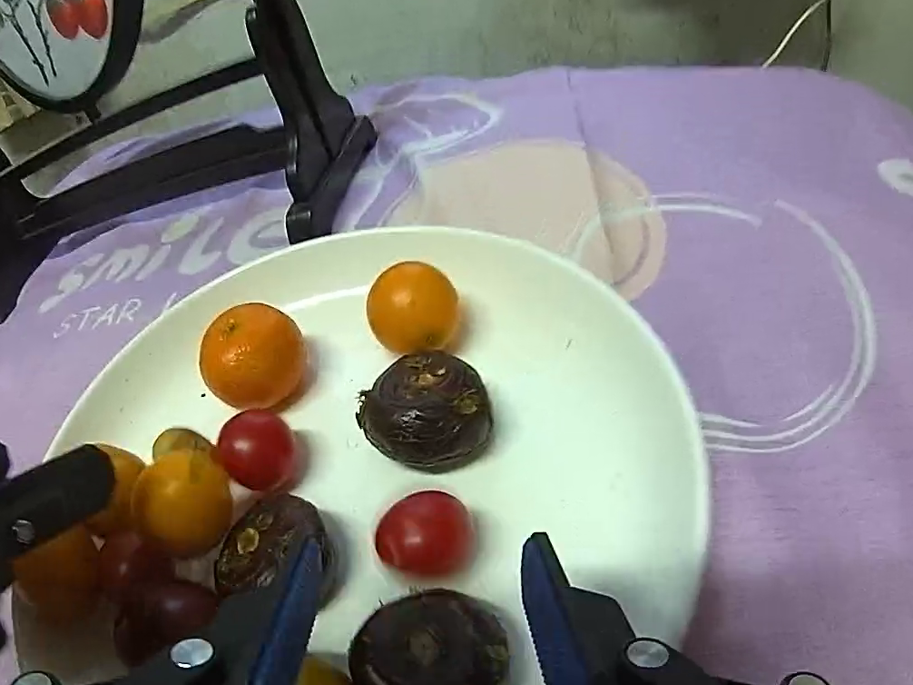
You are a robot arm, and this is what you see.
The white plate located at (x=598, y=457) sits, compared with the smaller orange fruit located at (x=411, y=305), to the right in the photo.
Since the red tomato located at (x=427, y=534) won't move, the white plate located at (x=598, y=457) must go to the left in the image to meet it.
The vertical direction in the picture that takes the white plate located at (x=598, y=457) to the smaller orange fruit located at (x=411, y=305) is up.
